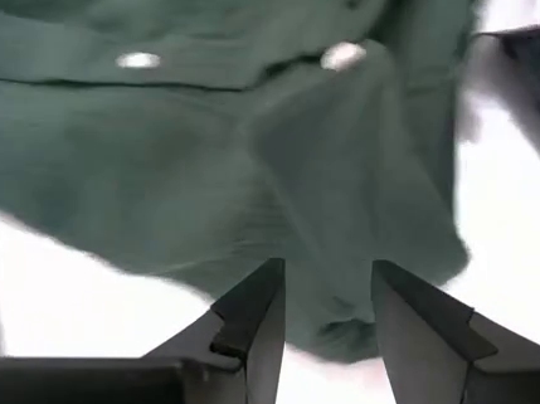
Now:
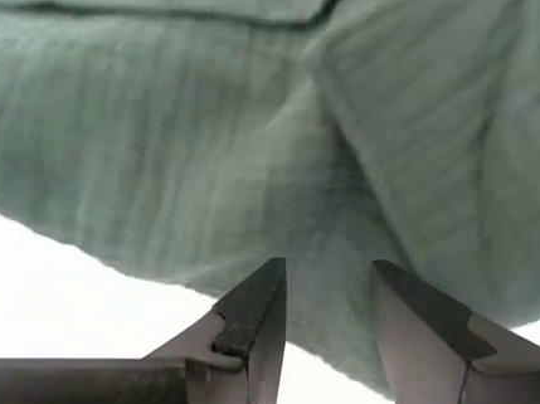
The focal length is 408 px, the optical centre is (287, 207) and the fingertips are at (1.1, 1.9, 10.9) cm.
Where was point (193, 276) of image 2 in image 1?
[174, 270]
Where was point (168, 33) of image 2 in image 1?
[149, 99]
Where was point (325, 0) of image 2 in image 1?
[259, 75]
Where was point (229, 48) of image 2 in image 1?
[192, 108]
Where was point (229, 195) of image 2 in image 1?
[204, 210]
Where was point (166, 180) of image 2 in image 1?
[156, 200]
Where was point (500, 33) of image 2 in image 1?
[366, 114]
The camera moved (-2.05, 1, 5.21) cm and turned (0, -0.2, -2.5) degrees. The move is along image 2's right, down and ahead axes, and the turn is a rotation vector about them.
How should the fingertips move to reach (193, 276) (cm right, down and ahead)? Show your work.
In image 1: (174, 270)
Lens distortion: small
With the camera's turn undone = (174, 270) rotated by (0, 0.2, 2.5) degrees = (173, 265)
Parallax in x = 173 − 193 = -20 px
Pixels from centre = 173 − 287 = -114 px
Depth = (focal length × move right − pixels from centre × move ahead) ÷ parallax = (408 × (-2.05) − (-114) × 5.21) ÷ (-20) = (-836.4 − (-593.94)) ÷ (-20) = -242.46 ÷ (-20) = 12.1 cm
Right of the camera = (x − centre x) × depth ÷ focal length = (193 − 287) × 12.1 ÷ 408 = -2.8 cm
Down from the camera = (y − centre y) × depth ÷ focal length = (276 − 207) × 12.1 ÷ 408 = 2.0 cm
Offset = (right, down, depth) − fingertips = (-2.8, 2.0, 12.1) − (1.1, 1.9, 10.9) = (-3.9, 0.1, 1.2) cm
Between the fingers? maybe
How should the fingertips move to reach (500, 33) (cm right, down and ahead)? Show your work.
In image 1: (366, 114)
Lens distortion: small
With the camera's turn undone = (366, 114) rotated by (0, 0.2, 2.5) degrees = (371, 118)
Parallax in x = 371 − 500 = -129 px
Pixels from centre = 371 − 287 = 84 px
Depth = (focal length × move right − pixels from centre × move ahead) ÷ parallax = (408 × (-2.05) − 84 × 5.21) ÷ (-129) = (-836.4 − 437.64) ÷ (-129) = -1274.04 ÷ (-129) = 9.9 cm
Right of the camera = (x − centre x) × depth ÷ focal length = (500 − 287) × 9.9 ÷ 408 = 5.2 cm
Down from the camera = (y − centre y) × depth ÷ focal length = (33 − 207) × 9.9 ÷ 408 = -4.2 cm
Offset = (right, down, depth) − fingertips = (5.2, -4.2, 9.9) − (1.1, 1.9, 10.9) = (4.1, -6.1, -1.0) cm
Between the fingers? no
